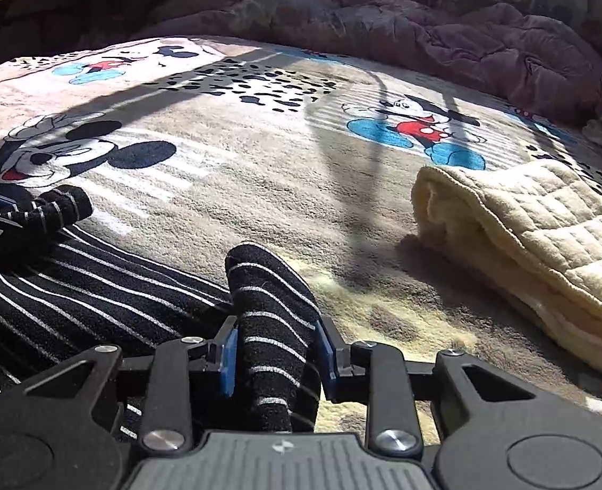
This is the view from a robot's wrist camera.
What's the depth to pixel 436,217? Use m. 0.26
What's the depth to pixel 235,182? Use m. 0.31
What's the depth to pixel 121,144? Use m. 0.34
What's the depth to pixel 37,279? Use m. 0.16
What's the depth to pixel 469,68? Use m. 1.00
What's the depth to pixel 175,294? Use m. 0.17
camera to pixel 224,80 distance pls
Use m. 0.62
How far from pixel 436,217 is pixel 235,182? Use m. 0.16
